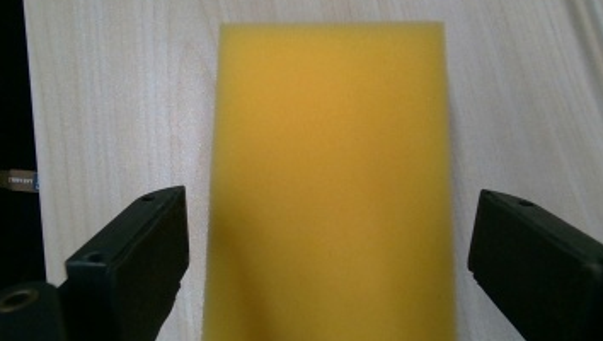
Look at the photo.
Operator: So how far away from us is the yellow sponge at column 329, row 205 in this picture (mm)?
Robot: About 105 millimetres
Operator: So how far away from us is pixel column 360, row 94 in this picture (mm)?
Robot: About 110 millimetres
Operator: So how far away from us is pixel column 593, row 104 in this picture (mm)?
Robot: About 141 millimetres
